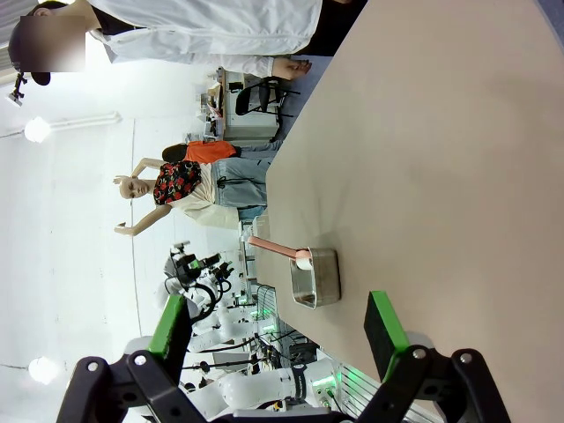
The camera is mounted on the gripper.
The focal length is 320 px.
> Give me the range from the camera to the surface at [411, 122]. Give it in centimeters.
36.6 centimeters
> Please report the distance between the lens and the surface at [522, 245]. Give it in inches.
8.7 inches
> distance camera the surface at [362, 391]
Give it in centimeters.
82.8 centimeters
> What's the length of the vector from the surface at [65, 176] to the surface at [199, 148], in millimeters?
2293 millimeters
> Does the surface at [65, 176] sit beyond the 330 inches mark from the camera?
No
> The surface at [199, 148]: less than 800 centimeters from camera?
Yes
